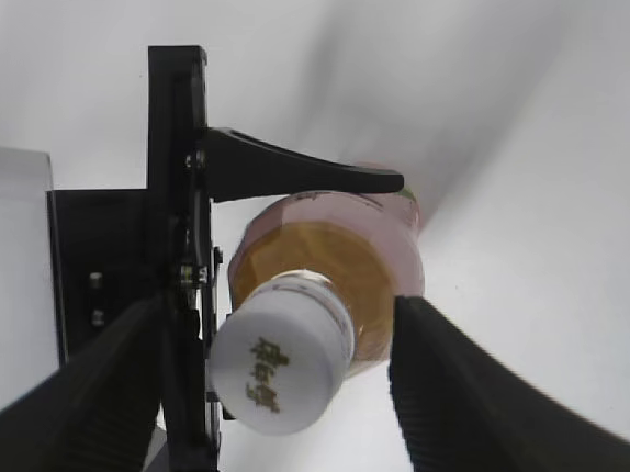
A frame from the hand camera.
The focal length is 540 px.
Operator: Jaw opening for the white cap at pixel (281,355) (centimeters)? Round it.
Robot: 3 cm
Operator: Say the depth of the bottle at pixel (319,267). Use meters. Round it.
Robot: 0.14 m
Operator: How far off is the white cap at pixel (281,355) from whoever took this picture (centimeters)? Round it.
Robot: 10 cm
